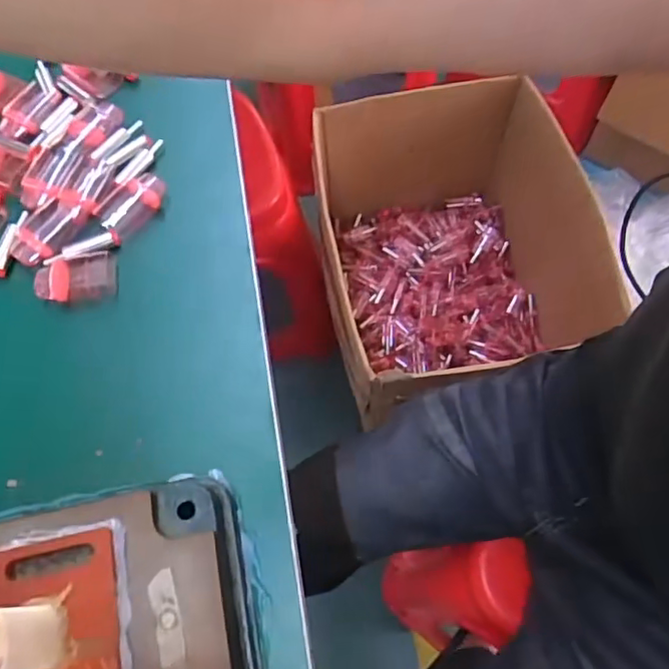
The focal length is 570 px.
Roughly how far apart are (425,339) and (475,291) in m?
0.152

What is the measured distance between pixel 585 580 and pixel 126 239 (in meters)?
0.482

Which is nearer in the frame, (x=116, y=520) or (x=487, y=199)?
(x=116, y=520)

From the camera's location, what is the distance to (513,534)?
1.883 feet

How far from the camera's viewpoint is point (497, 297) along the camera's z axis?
1109mm

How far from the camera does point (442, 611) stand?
0.743 meters

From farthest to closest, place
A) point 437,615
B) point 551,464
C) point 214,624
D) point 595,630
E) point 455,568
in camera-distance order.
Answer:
1. point 437,615
2. point 455,568
3. point 551,464
4. point 595,630
5. point 214,624

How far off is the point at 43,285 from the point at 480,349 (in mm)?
820

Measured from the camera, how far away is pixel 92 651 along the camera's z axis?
1.005ft

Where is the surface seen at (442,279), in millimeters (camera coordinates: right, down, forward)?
(212, -108, 1128)

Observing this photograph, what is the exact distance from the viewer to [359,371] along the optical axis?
0.812 m

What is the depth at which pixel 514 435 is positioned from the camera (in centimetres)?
54.0

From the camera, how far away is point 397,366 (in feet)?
3.686

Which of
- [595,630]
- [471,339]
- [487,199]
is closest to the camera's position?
[595,630]

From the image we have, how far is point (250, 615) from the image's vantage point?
1.144 feet

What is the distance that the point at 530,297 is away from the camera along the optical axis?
3.526ft

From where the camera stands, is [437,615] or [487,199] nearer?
[437,615]

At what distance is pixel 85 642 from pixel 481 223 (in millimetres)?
1020

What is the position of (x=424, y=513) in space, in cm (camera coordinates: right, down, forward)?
(8.8, 17.5, 55.9)

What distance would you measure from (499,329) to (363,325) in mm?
261

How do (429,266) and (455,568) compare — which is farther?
(429,266)

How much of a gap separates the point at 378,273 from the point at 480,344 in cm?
24.3

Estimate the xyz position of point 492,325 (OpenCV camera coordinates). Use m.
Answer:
(0.303, -0.016, 1.099)
